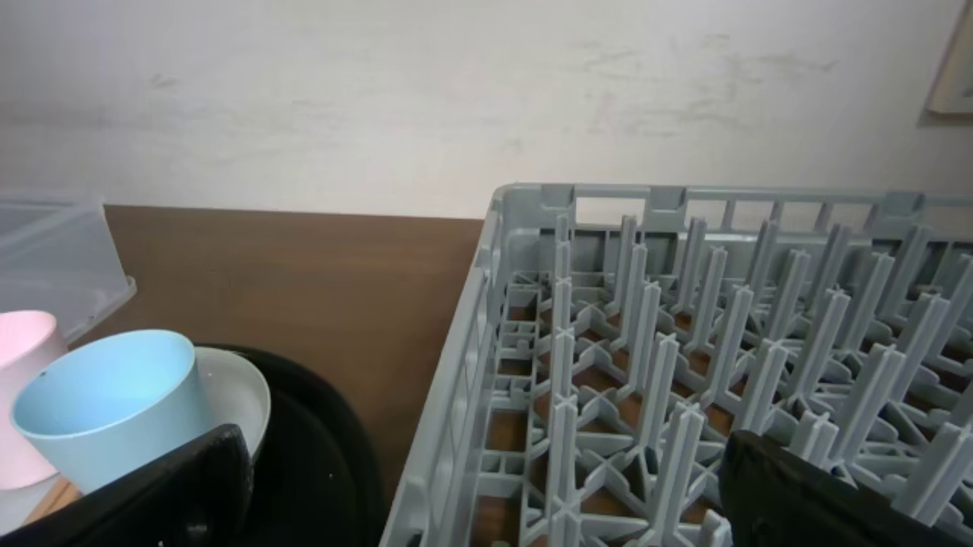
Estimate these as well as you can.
Input: In the camera's view, which direction should the gripper travel to get farther from the pink cup near (x=32, y=342), left or right?
Output: Right
Input: Suppose a sheet of paper hides the photo's left half. Would most of the blue cup near (x=113, y=407) be hidden?
Output: Yes
